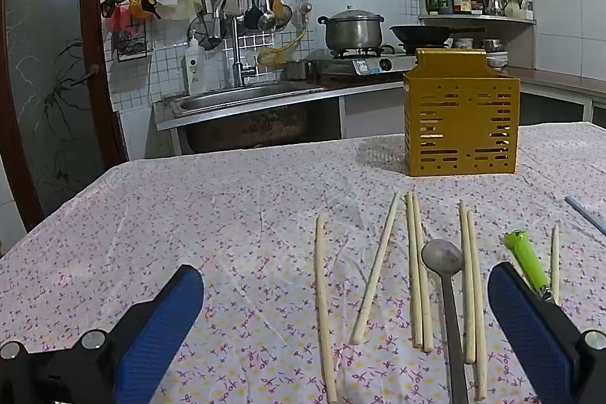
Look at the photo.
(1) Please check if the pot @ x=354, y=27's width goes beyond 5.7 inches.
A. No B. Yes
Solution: B. Yes
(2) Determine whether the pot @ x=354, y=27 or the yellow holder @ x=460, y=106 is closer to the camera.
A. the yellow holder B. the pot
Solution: A. the yellow holder
